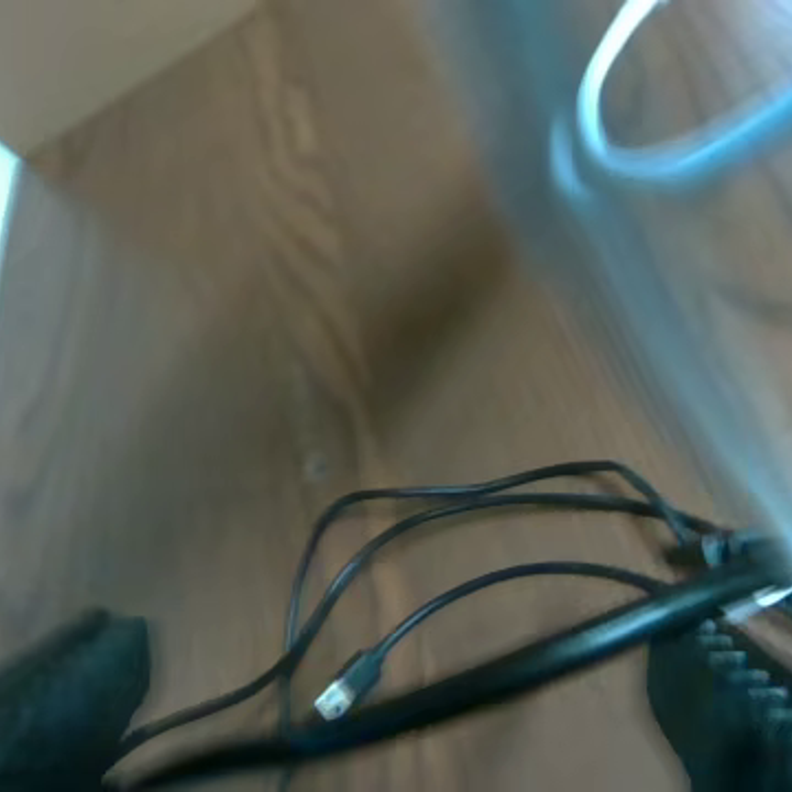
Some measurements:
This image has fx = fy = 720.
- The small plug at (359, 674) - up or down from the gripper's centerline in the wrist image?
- down
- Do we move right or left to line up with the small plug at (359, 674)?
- left
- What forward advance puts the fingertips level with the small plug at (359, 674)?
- approximately 16.5 cm
